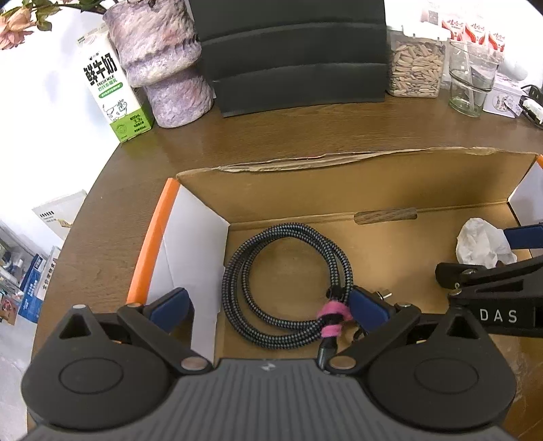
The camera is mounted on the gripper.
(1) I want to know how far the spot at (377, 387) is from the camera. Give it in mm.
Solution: 47
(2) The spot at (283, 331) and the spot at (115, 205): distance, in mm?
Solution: 270
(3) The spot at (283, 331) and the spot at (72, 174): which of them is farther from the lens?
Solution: spot at (72, 174)
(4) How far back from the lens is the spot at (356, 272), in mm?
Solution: 178
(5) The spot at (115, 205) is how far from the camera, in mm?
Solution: 293
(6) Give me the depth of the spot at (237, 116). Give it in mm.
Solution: 361
